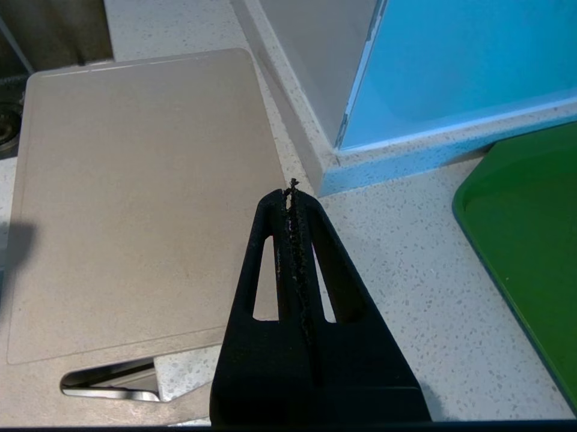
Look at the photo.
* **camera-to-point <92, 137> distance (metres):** 0.371
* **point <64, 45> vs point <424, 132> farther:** point <64, 45>
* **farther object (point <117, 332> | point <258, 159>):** point <258, 159>
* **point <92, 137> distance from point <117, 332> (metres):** 0.199
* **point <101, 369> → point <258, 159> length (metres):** 0.227
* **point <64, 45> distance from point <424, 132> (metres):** 0.656
